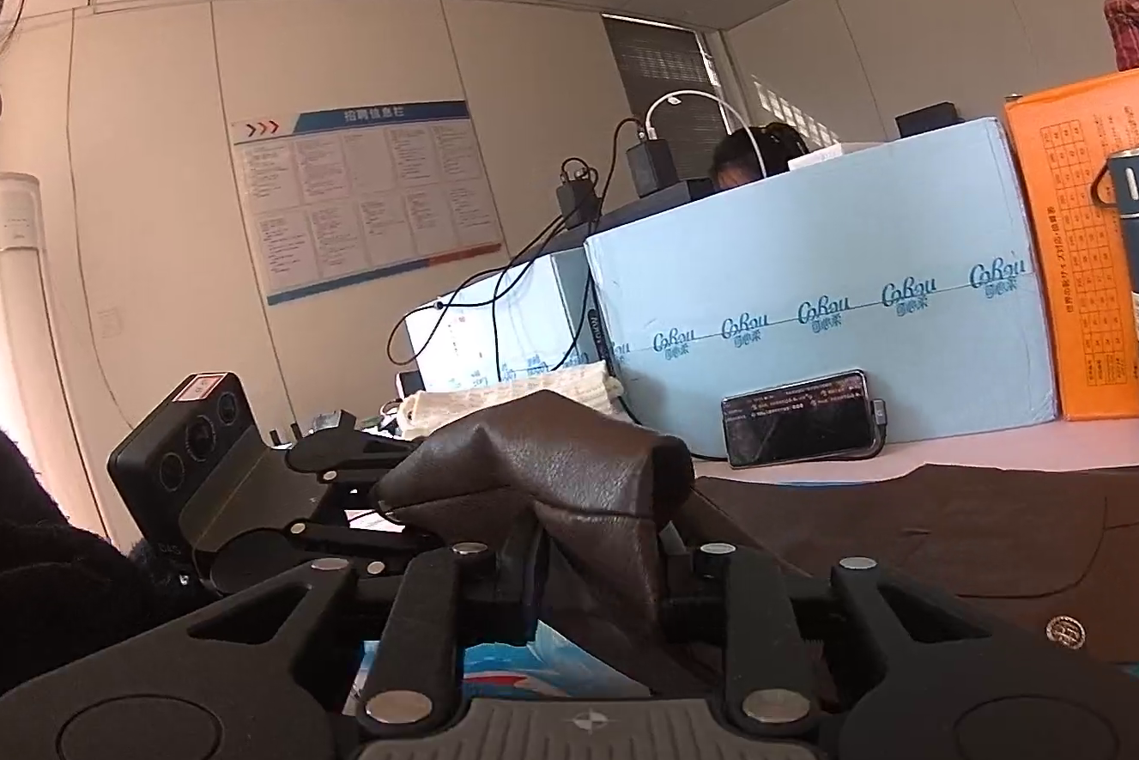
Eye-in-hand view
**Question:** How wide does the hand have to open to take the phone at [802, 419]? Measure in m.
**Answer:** 0.079

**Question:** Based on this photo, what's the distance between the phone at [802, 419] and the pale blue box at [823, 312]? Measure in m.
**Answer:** 0.109

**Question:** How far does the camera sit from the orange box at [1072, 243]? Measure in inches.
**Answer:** 16.8

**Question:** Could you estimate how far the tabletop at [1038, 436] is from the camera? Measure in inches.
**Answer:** 18.3

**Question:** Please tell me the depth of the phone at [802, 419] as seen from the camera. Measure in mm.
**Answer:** 616

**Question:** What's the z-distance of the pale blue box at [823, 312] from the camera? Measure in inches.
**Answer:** 23.4

